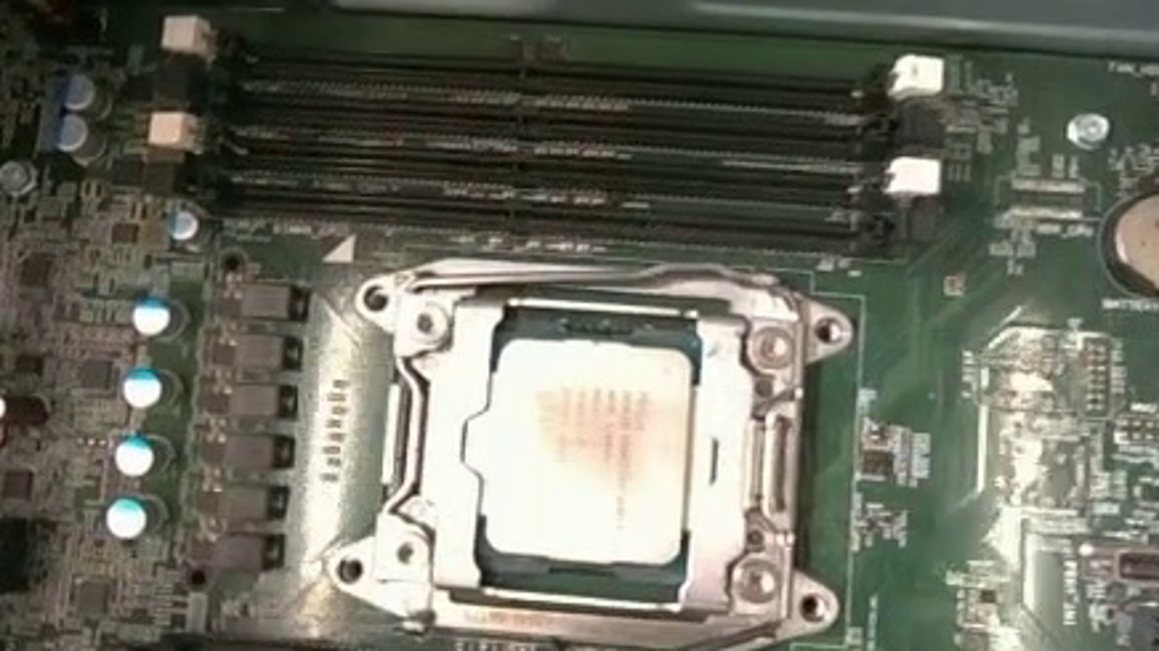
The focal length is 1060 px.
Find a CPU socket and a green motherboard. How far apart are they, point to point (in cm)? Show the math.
CPU socket: pixel (599, 421), depth ≈ 21.2 cm
Green motherboard: pixel (1048, 484), depth ≈ 21.5 cm
Gap across the image ≈ 9.3 cm
Depth gap = 21.5 − 21.2 = 0.3 cm
Total distance = √(gap across the image² + depth gap²) = √(9.3² + 0.3²) = 9.3 cm
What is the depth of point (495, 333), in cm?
21.8
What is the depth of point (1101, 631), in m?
0.211
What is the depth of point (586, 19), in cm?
23.1
